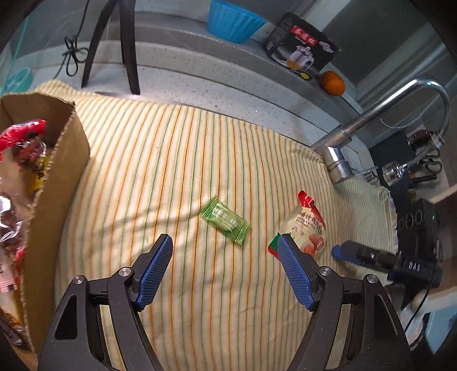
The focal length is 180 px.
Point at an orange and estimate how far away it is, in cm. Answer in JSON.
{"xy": [331, 83], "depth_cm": 30.8}
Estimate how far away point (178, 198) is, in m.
0.156
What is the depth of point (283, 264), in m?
0.100
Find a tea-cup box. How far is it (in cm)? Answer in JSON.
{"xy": [301, 49], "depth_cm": 23.2}
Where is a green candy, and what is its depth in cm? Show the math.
Pixel: (225, 220)
Edges: (205, 204), (246, 237)
Apparent span = √((246 - 205)² + (237 - 204)²) = 53 px
Physical span ≈ 5.1 cm
Depth = focal length · physical span / apparent span = 180 · 5.1 / 53 = 17.3 cm
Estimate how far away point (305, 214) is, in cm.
20.0
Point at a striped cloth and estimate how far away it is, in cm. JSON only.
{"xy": [160, 177], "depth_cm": 15.5}
